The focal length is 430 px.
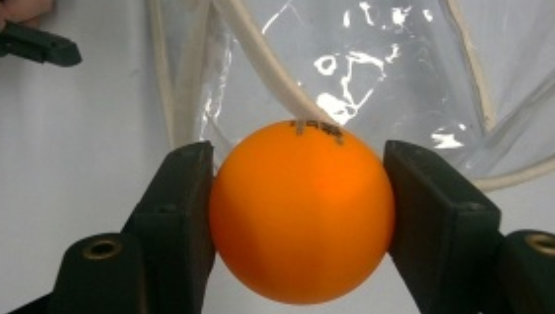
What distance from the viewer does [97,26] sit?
361 mm

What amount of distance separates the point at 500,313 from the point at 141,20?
0.36 metres

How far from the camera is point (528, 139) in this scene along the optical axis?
33.0cm

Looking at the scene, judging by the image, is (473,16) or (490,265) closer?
(490,265)

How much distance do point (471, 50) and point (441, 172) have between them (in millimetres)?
291

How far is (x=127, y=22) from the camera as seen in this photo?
0.36m

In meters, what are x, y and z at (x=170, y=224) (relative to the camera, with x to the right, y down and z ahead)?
(-0.019, 0.012, 0.076)

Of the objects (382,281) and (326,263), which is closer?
(326,263)

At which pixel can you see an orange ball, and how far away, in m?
[301,212], 0.088 m

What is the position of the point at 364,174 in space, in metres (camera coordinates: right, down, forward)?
(0.019, 0.004, 0.094)

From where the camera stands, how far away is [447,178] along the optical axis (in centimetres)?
8.8

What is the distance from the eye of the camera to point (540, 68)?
0.34 meters

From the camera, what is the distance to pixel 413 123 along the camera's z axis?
0.33 metres

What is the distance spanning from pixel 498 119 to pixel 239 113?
0.20m

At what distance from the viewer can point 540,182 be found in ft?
1.05

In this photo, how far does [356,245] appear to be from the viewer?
9.0cm

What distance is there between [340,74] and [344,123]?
4.2 cm

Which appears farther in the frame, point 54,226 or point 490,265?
point 54,226
